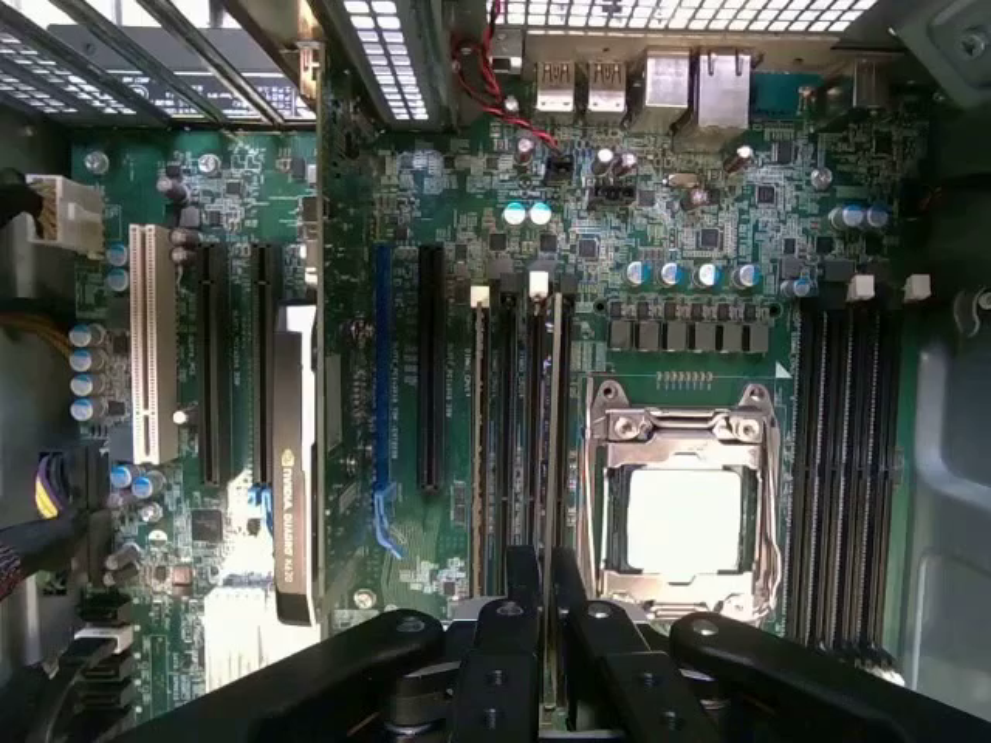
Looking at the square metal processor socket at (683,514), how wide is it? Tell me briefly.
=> It measures about 43 mm.
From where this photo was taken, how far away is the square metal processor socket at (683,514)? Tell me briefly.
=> Roughly 229 mm from the viewpoint.
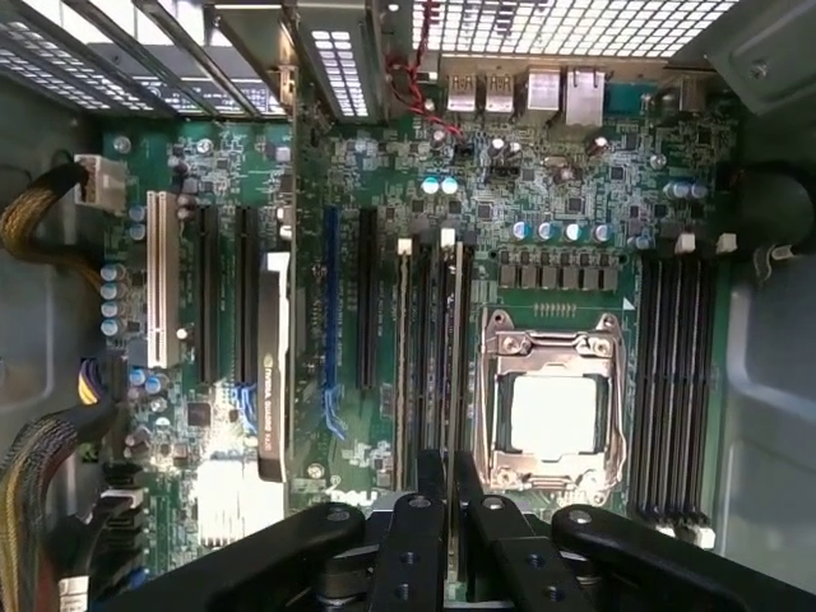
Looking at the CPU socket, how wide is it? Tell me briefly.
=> It measures about 74 mm.
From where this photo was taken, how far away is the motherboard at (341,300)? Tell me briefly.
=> Roughly 257 mm from the viewpoint.
